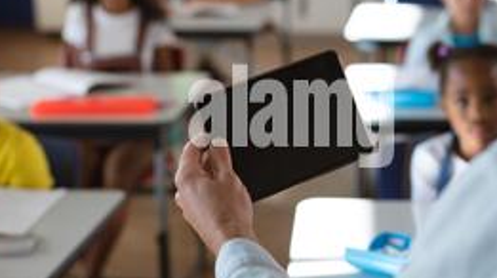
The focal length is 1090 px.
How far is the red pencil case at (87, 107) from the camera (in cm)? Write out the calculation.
Endpoints: (30, 107), (161, 104)
Actual size ~ 38.6 cm
Apparent size = sqrt((161 - 30)**2 + (107 - 104)**2) = 131 px
Distance from the camera = focal length * actual size / apparent size = 1090 * 38.6 / 131 = 321.2 cm
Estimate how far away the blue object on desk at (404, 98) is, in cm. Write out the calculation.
Endpoints: (371, 97), (437, 97)
Actual size ~ 19.5 cm
Apparent size = 437 - 371 = 66 px
Distance from the camera = focal length * actual size / apparent size = 1090 * 19.5 / 66 = 322.0 cm
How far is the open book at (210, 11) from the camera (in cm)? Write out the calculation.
Endpoints: (174, 9), (238, 11)
Actual size ~ 29.0 cm
Apparent size = sqrt((238 - 174)**2 + (11 - 9)**2) = 64 px
Distance from the camera = focal length * actual size / apparent size = 1090 * 29.0 / 64 = 493.9 cm
